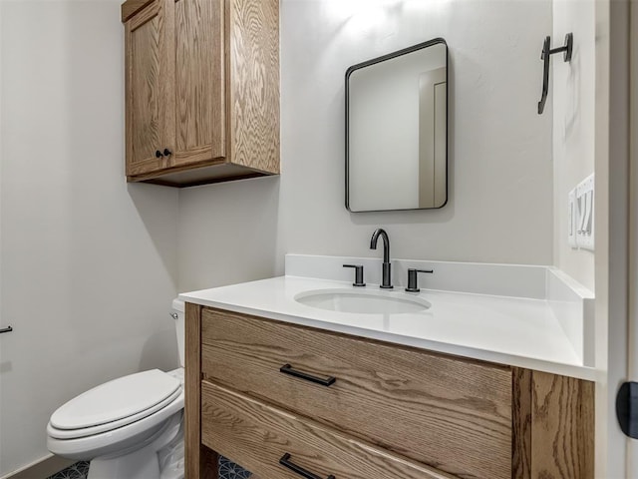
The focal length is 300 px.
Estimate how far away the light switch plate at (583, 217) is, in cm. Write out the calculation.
Opposite edges: (587, 176), (587, 250)
Physical span ~ 12.4 cm
Span in the image = 250 - 176 = 74 px
Distance from the camera = focal length * physical span / span in the image = 300 * 12.4 / 74 = 50.3 cm
